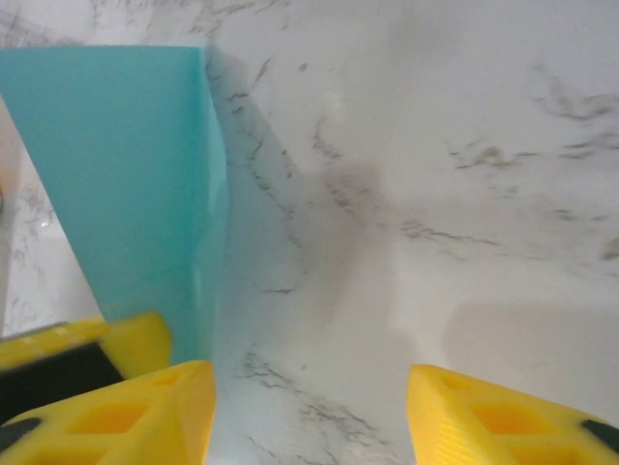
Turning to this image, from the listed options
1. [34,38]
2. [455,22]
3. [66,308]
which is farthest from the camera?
[34,38]

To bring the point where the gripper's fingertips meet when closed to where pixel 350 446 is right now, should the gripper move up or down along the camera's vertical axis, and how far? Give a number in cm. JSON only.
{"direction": "down", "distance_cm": 4.5}

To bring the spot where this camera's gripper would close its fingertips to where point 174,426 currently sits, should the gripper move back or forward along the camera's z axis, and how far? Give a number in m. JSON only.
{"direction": "back", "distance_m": 0.023}

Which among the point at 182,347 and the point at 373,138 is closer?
the point at 373,138

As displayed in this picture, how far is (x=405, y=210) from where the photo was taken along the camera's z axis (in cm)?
13.3

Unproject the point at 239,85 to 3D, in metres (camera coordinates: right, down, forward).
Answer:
(-0.033, -0.070, 0.178)

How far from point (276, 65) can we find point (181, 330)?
0.13 meters

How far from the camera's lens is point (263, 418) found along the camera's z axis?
0.17 meters

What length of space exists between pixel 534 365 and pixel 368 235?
66 millimetres

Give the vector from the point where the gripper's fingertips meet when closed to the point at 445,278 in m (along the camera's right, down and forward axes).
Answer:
(0.044, -0.022, 0.032)

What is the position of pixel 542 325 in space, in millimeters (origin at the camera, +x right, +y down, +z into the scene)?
(68, 26, 110)

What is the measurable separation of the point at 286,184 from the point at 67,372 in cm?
10.2

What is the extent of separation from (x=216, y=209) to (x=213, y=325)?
0.06m

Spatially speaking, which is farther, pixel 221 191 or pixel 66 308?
pixel 66 308

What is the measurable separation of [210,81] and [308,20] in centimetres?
6.1

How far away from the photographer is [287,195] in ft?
0.53

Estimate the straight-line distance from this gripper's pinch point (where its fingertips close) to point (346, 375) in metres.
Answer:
0.06

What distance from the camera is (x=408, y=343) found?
13.3cm

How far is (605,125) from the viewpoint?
10.2cm

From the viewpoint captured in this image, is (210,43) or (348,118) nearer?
(348,118)

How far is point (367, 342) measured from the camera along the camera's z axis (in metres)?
0.14

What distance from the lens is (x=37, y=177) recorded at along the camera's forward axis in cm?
30.7

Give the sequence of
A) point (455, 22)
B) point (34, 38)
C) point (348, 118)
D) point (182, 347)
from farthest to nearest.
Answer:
point (34, 38) > point (182, 347) > point (348, 118) > point (455, 22)

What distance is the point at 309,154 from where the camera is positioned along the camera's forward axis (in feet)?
0.51

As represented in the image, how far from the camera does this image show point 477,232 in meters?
0.12

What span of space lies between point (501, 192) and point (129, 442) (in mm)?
114

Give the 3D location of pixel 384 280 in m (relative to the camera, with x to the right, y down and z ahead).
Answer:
(0.027, 0.016, 0.138)
